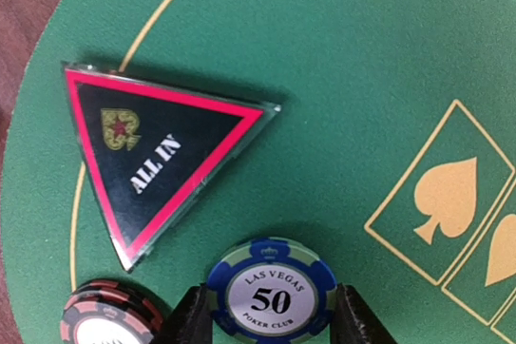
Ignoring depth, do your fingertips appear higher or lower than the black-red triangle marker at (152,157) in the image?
Lower.
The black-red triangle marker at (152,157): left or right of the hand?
Left.
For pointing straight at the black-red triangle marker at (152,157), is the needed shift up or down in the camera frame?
Up.
